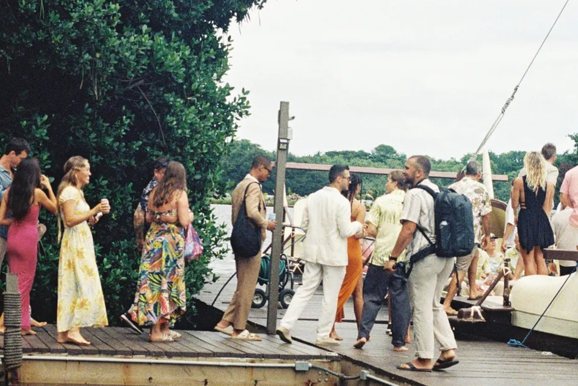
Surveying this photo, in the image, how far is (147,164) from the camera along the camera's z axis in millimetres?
16972

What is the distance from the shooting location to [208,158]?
17419 mm

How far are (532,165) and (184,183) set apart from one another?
5.49 metres

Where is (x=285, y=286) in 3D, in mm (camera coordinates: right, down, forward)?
(-86, 1895, 22985)

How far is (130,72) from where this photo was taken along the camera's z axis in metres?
15.6

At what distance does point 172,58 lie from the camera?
16148mm

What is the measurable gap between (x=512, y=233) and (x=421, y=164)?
24.3 feet

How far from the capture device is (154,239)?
37.8 ft

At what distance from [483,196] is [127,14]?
5.98 metres

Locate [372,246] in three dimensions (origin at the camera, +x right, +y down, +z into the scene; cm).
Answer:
(118, 75, 1638)

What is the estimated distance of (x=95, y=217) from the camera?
11.3 metres

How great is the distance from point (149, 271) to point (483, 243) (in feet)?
27.9

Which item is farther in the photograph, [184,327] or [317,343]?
[184,327]

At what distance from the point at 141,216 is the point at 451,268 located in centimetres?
336

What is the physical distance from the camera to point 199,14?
1792 cm

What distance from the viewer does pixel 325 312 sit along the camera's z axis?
12.8 meters

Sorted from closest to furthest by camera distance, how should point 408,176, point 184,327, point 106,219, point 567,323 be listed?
point 408,176, point 567,323, point 106,219, point 184,327

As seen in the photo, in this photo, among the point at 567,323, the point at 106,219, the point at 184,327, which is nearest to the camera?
the point at 567,323

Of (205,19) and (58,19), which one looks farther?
(205,19)

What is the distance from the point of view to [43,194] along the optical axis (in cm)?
1153

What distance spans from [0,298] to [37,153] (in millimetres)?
2394

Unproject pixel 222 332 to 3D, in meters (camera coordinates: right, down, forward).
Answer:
(-0.79, 1.66, 13.45)

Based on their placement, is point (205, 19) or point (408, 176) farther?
point (205, 19)
